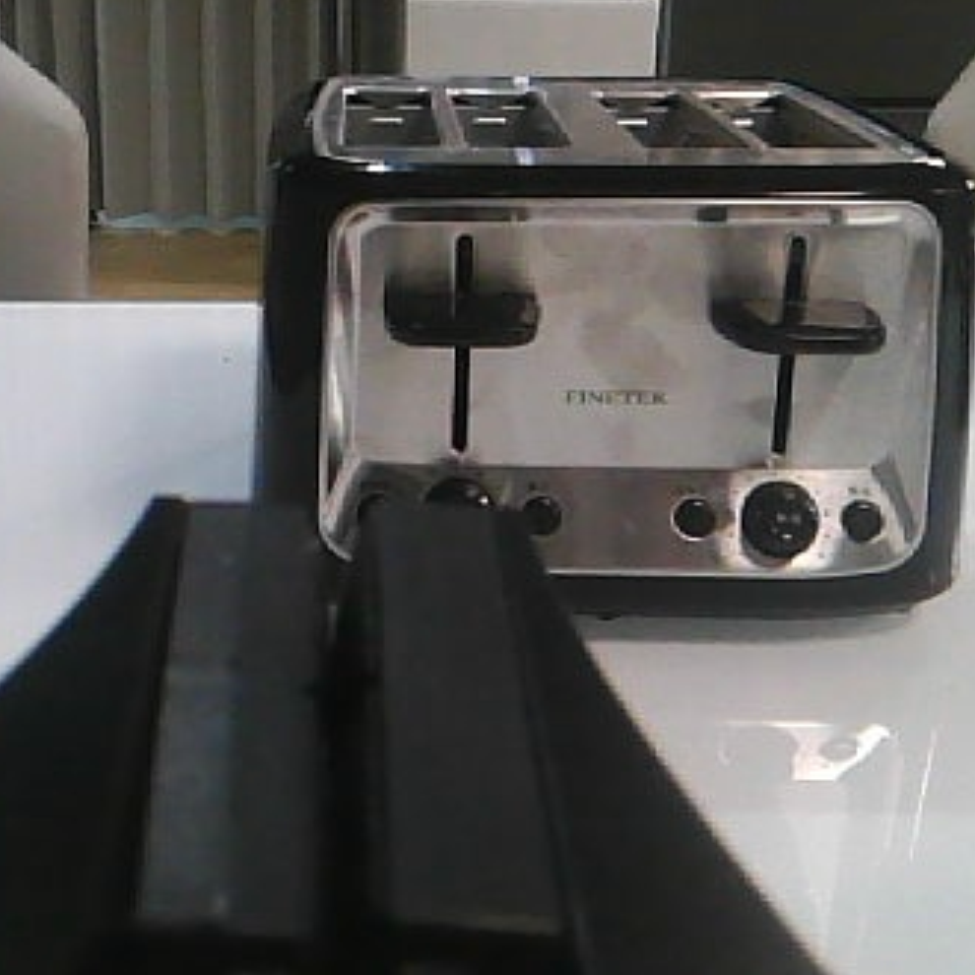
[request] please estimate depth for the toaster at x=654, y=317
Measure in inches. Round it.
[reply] 20 inches.
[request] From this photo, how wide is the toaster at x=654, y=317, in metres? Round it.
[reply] 0.25 metres.
